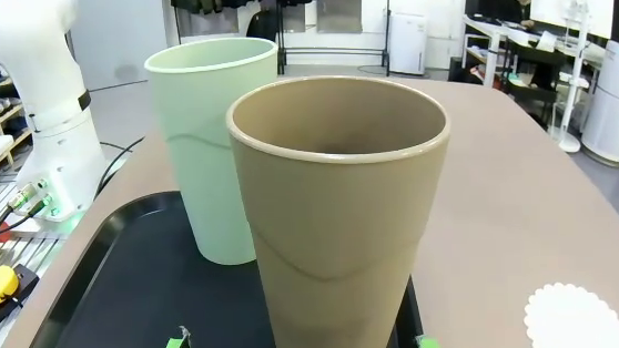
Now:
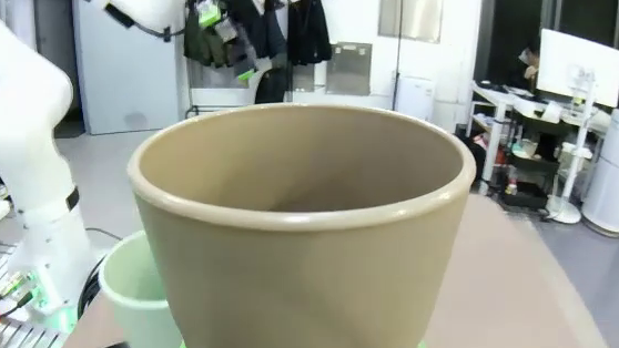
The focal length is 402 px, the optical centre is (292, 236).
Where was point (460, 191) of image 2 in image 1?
on the gripper
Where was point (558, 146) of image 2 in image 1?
[554, 76]
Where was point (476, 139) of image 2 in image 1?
[472, 70]
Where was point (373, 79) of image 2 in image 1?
[364, 17]
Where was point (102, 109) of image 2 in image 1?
[92, 65]
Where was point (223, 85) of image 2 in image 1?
[212, 31]
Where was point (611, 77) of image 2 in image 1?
[604, 9]
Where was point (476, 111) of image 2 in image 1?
[470, 43]
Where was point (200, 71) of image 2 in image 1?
[188, 19]
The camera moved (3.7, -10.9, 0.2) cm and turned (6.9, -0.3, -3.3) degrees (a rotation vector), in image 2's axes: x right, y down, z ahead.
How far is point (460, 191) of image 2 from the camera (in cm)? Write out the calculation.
In image 1: it moves with the camera, so can't triangulate
Estimated depth ≈ 7.0 cm
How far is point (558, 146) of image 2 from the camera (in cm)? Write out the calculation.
In image 1: (554, 76)
Lens distortion: too large to triangulate
Estimated depth ≈ 231.7 cm
